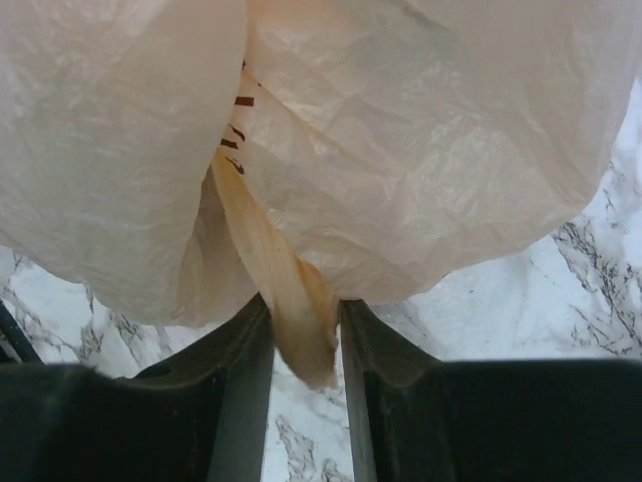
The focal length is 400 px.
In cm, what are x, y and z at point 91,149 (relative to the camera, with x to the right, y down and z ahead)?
(-5.8, -2.3, 9.7)

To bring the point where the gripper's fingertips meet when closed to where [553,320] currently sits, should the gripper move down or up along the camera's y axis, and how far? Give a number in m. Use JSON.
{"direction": "down", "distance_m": 0.026}

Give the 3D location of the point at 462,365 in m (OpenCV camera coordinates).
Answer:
(0.012, 0.011, 0.034)

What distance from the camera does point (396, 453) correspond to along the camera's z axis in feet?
0.162

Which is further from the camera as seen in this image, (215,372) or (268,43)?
(268,43)

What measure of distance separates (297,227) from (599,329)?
207mm

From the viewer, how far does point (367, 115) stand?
115 mm

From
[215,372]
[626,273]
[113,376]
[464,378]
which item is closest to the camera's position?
[464,378]

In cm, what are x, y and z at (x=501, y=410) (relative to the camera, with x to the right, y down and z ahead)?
(1.4, 1.3, 3.1)

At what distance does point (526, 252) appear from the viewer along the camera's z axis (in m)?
0.224

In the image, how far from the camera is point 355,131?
4.53 inches

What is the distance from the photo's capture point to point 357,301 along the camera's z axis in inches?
4.91

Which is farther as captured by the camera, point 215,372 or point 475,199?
point 475,199

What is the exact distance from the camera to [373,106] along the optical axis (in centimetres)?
11.4

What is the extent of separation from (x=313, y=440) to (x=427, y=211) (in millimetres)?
184

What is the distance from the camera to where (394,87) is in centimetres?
11.4

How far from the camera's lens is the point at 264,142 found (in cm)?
11.2

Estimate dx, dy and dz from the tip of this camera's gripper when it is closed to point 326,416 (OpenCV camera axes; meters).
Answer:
(0.008, 0.088, 0.094)

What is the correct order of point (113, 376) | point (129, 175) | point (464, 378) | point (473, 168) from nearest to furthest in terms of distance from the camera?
point (464, 378) < point (129, 175) < point (473, 168) < point (113, 376)

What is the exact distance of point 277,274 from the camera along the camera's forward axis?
13.0cm

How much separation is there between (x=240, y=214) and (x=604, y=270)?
213mm

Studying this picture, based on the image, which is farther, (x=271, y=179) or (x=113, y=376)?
(x=113, y=376)

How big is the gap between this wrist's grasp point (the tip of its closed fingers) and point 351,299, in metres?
0.025

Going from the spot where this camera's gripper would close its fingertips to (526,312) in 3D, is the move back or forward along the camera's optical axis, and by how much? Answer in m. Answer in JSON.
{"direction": "forward", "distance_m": 0.080}

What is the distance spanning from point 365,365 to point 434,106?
8.1cm

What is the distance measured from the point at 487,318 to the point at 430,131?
0.149 m

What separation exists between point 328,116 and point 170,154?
4.4 cm
